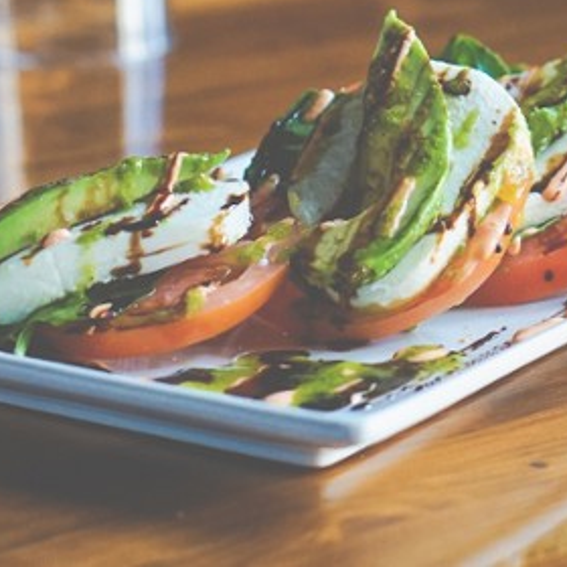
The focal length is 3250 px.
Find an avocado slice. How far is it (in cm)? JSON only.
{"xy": [385, 169], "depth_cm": 74.7}
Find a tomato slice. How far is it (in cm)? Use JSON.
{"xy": [420, 306], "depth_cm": 72.9}
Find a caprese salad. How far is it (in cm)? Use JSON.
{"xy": [365, 203], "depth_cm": 74.7}
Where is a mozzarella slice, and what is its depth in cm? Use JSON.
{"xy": [114, 250], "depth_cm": 72.3}
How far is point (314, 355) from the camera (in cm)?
73.1
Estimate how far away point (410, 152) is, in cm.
74.0
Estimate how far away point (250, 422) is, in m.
0.67
